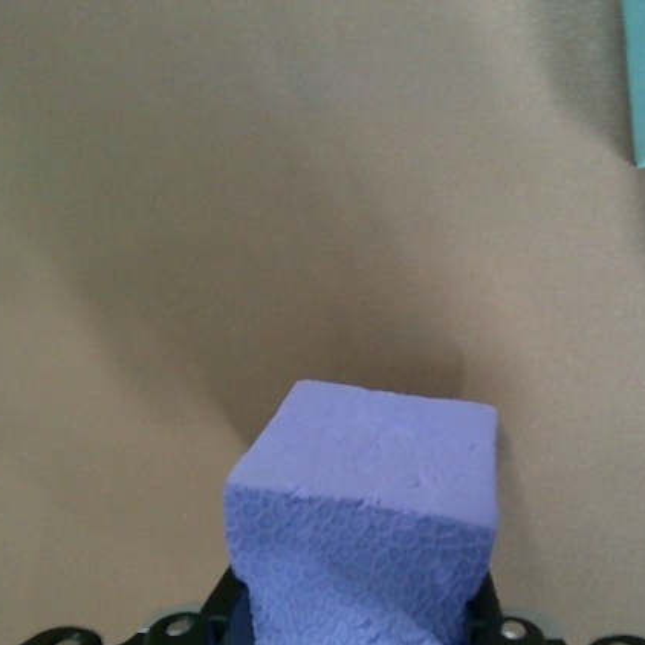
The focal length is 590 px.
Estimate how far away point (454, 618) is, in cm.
12.3
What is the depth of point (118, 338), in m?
0.220
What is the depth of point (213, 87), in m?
0.189
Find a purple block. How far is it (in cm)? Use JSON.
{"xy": [361, 495], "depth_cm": 11.9}
